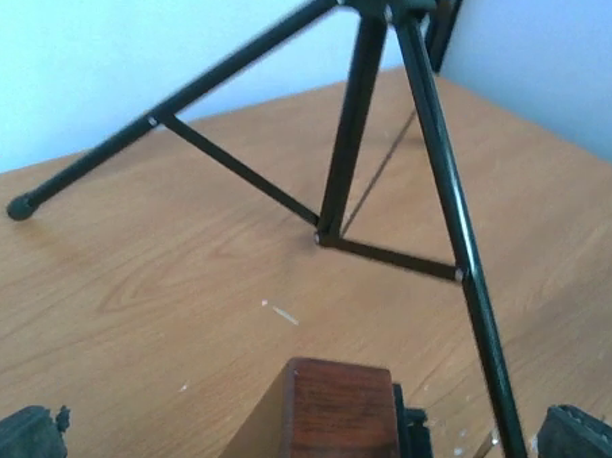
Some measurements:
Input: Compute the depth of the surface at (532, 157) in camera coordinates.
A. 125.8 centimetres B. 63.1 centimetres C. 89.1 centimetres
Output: B.
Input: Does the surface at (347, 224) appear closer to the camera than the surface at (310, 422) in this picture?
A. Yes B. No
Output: B.
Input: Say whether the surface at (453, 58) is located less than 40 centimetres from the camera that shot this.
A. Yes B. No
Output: B.
